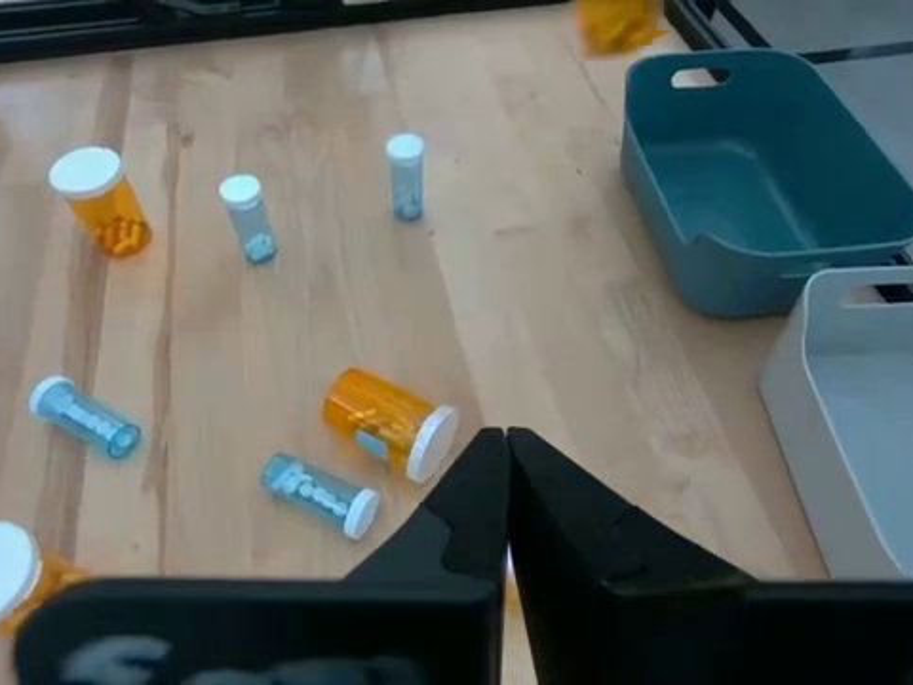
Q: Approach-axis distance from fingertips to the orange bottle seen at 377,415, please. Say it as you would aloud.
A: twenty centimetres
Q: Determine the left-right offset of the orange bottle seen at 377,415 from the fingertips. Say it as you would aloud.
A: left: five centimetres
